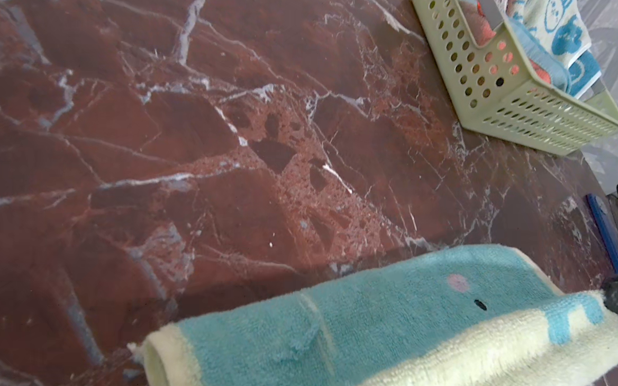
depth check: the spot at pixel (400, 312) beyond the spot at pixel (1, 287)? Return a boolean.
true

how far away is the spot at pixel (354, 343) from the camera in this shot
6.5 inches

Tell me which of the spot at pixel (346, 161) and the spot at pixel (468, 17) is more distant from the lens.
the spot at pixel (468, 17)

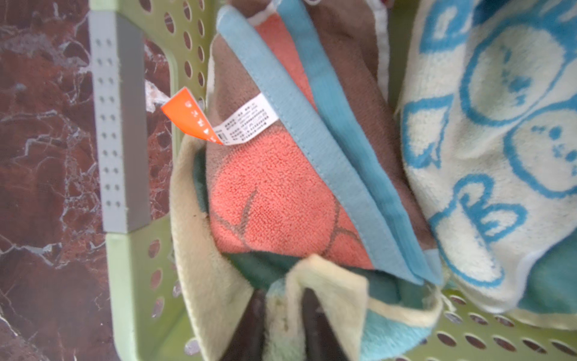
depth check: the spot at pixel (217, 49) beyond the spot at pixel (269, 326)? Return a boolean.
true

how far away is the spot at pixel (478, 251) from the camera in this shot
3.9 inches

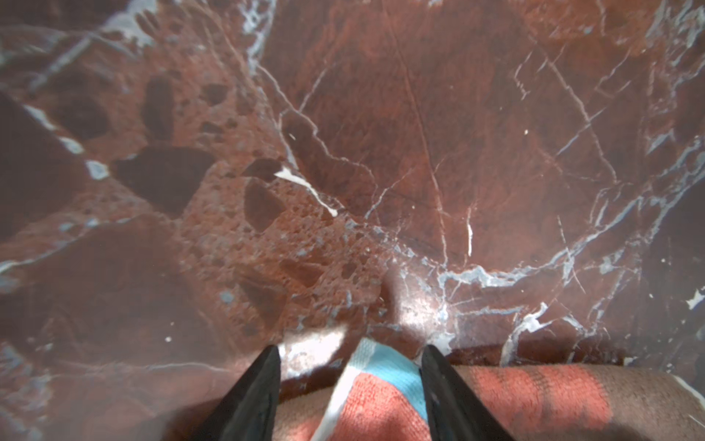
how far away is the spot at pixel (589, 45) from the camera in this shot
4.1 inches

